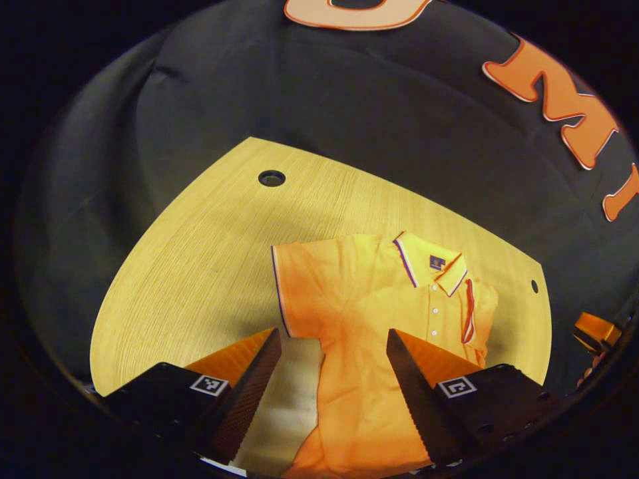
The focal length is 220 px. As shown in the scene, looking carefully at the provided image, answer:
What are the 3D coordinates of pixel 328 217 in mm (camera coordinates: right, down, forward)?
(16, -45, 391)

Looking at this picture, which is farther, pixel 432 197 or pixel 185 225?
pixel 432 197

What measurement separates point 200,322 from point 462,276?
1.540 ft

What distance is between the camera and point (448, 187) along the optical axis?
0.429 meters

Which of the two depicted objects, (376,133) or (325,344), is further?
(376,133)

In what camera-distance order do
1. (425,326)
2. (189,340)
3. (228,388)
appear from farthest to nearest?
(425,326) → (189,340) → (228,388)

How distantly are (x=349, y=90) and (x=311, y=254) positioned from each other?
0.366 m

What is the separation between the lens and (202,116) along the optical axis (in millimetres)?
382

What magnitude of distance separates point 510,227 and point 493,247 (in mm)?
93

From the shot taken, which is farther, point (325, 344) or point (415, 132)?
point (415, 132)

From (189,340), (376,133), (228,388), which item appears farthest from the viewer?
(376,133)

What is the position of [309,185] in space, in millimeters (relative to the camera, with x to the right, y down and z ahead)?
(-21, -129, 431)

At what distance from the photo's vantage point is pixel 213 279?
0.273 metres

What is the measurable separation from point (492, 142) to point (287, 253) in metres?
0.469

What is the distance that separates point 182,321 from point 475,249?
0.613 m

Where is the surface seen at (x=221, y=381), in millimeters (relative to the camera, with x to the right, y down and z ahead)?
(-45, 71, 67)

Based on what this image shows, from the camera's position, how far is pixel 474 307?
1.021 feet

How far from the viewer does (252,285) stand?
28.1 cm

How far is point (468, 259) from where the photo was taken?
1.313 feet

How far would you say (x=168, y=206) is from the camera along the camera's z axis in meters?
0.325

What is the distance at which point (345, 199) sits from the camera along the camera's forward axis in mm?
431

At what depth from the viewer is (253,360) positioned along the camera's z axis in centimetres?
9.6

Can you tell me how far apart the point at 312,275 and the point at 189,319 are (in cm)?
19.2
